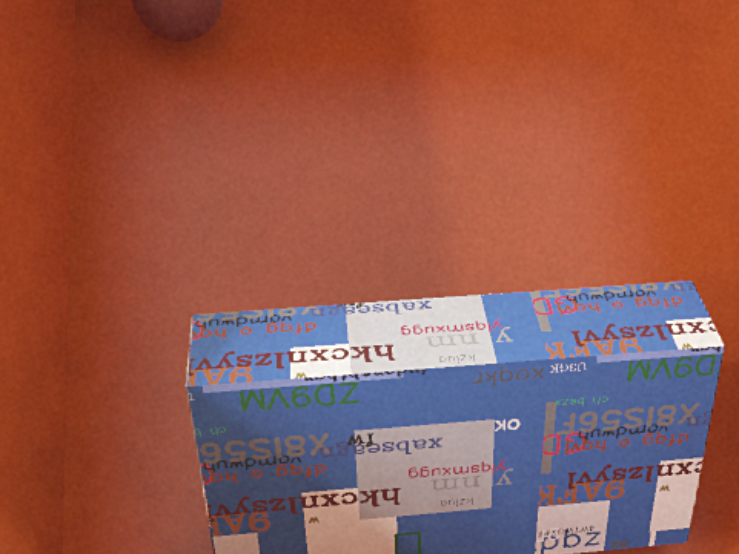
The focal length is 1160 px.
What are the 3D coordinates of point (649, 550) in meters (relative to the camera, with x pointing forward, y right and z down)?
(0.452, 0.111, 0.109)

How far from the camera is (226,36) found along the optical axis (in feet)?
1.78

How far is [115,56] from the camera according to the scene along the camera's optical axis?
53.8cm

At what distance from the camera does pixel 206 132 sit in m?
0.52

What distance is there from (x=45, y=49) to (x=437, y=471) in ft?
0.77

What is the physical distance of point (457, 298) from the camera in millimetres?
403

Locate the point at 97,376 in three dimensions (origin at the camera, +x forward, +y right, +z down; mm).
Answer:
(479, -109, 40)

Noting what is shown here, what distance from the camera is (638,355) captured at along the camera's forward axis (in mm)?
376

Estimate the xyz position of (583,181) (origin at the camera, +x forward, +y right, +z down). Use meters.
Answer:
(0.515, 0.096, -0.043)

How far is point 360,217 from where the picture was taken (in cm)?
50.8

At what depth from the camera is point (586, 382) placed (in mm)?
382

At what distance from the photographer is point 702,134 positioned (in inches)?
20.70

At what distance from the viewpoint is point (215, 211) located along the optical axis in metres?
0.51
